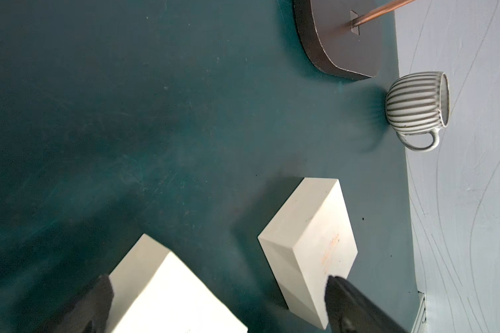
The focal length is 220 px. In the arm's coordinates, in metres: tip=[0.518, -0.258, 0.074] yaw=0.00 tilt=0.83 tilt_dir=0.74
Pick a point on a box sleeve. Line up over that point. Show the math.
Box sleeve: pixel (167, 302)
Going straight down, the gripper lands at: (194, 274)
Gap right in the image ≈ -0.014 m
Gap up in the image ≈ -0.008 m
Image right, in the arm's axes = (cos(yaw), sin(yaw)) = (cos(0.00), sin(0.00)) = (1.000, 0.000)
Image up, in the arm's axes = (-sin(yaw), cos(yaw)) = (0.000, 1.000)
Move = gap right × image right + gap up × image up = -0.014 × (1.000, 0.000) + (-0.008) × (0.000, 1.000) = (-0.014, -0.008) m
Goal = tip + move = (0.518, -0.258) + (-0.014, -0.008) = (0.504, -0.266) m
Length of the move = √((-0.014)² + (-0.008)²) = 0.016 m
Already lined up (within 0.02 m)? 0.016 < 0.02, so yes
